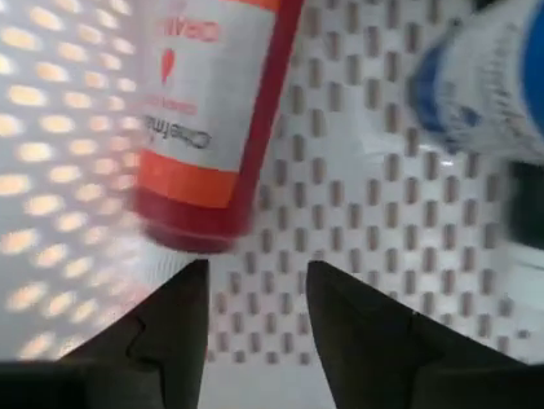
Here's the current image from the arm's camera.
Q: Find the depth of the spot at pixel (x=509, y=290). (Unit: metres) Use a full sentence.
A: In this image, the depth of the spot at pixel (x=509, y=290) is roughly 0.125 m.
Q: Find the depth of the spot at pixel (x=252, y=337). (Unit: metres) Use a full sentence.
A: In this image, the depth of the spot at pixel (x=252, y=337) is roughly 0.134 m.
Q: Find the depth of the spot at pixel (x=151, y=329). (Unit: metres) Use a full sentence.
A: In this image, the depth of the spot at pixel (x=151, y=329) is roughly 0.067 m.
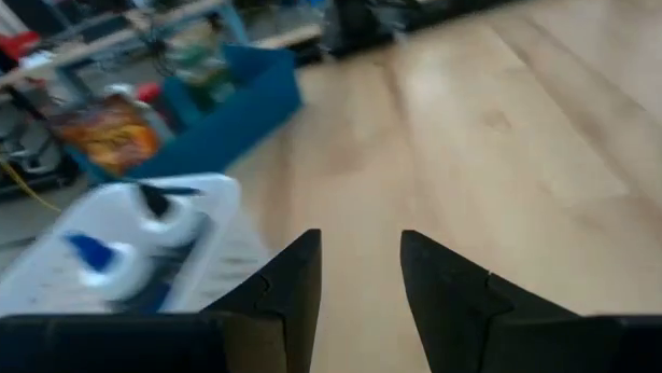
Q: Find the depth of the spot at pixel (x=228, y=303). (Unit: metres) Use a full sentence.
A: In this image, the depth of the spot at pixel (x=228, y=303) is roughly 0.063 m.
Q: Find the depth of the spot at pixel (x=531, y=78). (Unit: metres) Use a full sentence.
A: In this image, the depth of the spot at pixel (x=531, y=78) is roughly 0.344 m.
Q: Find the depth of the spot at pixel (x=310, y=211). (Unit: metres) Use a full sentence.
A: In this image, the depth of the spot at pixel (x=310, y=211) is roughly 0.306 m.
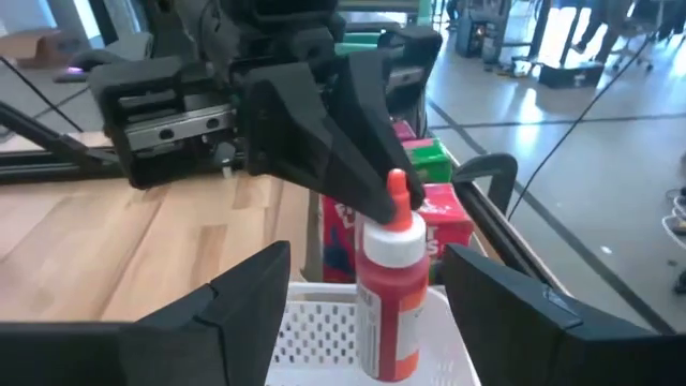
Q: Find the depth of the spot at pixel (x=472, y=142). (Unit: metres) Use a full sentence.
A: In this image, the depth of the spot at pixel (x=472, y=142) is roughly 2.570 m.
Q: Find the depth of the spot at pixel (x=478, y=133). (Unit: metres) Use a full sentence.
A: In this image, the depth of the spot at pixel (x=478, y=133) is roughly 2.693 m.
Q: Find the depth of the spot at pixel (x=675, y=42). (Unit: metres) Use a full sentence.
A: In this image, the depth of the spot at pixel (x=675, y=42) is roughly 3.945 m.
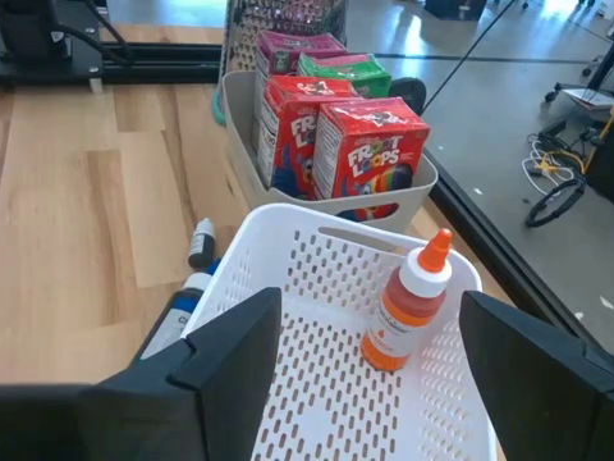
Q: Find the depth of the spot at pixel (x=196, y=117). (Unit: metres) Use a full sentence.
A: In this image, the depth of the spot at pixel (x=196, y=117) is roughly 0.483 m.
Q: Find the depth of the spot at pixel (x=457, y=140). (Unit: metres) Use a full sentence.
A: In this image, the depth of the spot at pixel (x=457, y=140) is roughly 2.225 m.
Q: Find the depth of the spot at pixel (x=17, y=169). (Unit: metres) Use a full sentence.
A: In this image, the depth of the spot at pixel (x=17, y=169) is roughly 0.382 m.
